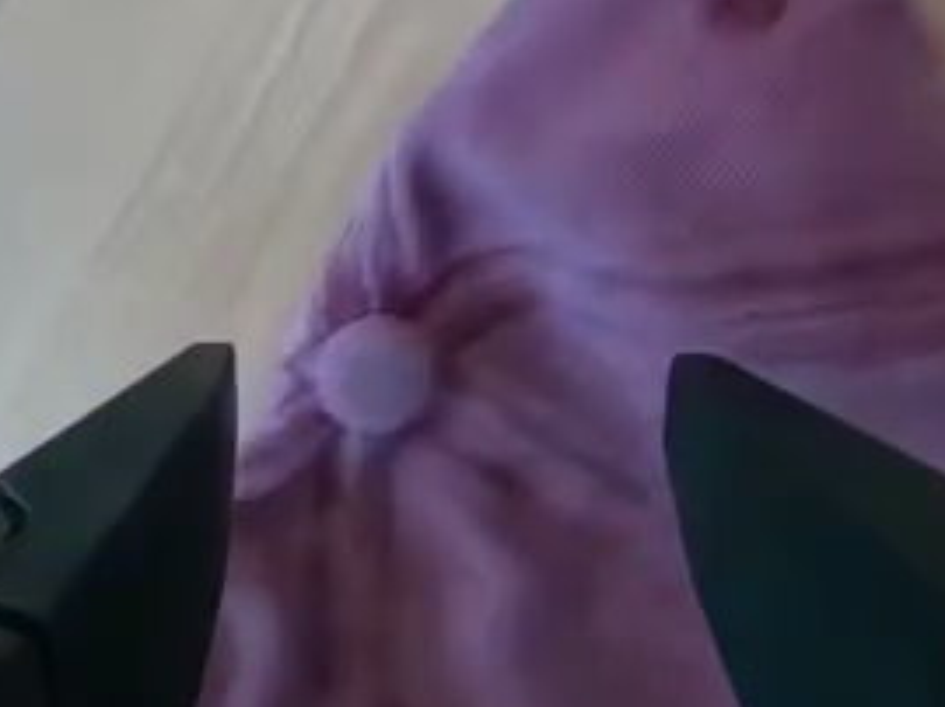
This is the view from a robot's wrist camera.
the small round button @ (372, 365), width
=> 1.7 cm
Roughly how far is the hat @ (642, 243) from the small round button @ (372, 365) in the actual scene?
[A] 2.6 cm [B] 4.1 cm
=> B
